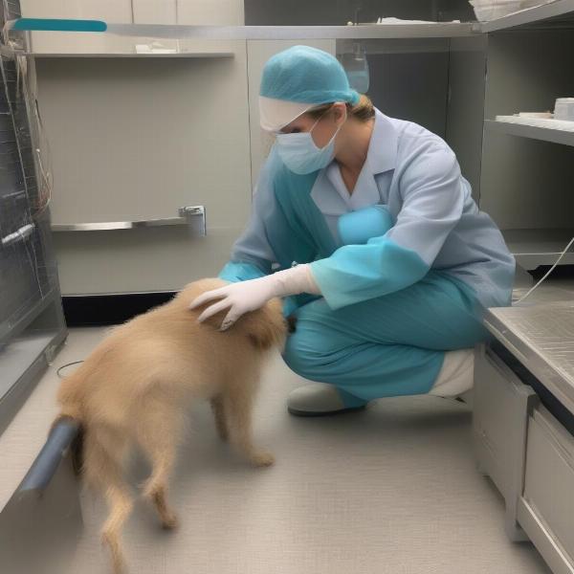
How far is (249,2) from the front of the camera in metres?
2.29

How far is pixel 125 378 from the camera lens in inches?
42.4

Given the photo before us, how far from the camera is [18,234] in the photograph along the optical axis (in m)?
1.78

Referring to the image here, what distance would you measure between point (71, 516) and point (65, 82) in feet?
4.70

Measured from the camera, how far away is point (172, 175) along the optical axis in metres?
2.16

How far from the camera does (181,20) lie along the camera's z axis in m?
2.04

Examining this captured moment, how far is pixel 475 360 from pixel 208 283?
58 cm

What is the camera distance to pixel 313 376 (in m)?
1.47

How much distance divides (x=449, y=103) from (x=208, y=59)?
0.84 metres

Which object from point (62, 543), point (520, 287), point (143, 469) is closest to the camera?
point (62, 543)

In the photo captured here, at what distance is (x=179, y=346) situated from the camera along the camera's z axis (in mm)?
1149

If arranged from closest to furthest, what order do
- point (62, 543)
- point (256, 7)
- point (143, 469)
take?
point (62, 543) < point (143, 469) < point (256, 7)

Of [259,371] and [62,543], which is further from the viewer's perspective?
[259,371]

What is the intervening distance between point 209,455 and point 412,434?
48 centimetres

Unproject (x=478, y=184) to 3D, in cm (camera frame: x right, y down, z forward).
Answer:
(65, -35, 215)

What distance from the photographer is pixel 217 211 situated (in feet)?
7.28

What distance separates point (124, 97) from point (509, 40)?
4.09 ft

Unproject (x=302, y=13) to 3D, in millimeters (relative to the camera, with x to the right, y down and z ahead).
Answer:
(59, -1020, 2373)

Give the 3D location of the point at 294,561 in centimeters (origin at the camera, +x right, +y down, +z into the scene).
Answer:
(1, 47, 109)

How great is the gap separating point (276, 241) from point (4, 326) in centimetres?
75

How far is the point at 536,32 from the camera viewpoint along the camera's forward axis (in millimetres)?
2031

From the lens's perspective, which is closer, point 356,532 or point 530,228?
point 356,532

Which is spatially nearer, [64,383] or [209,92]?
[64,383]
